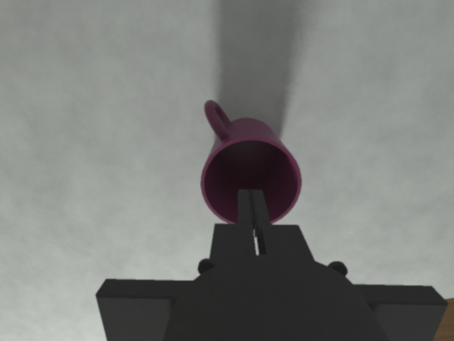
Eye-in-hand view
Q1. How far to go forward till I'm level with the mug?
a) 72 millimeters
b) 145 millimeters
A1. b)

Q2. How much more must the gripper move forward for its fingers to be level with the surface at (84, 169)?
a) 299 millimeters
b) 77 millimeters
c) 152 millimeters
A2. c)

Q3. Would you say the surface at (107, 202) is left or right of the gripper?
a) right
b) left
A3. b)

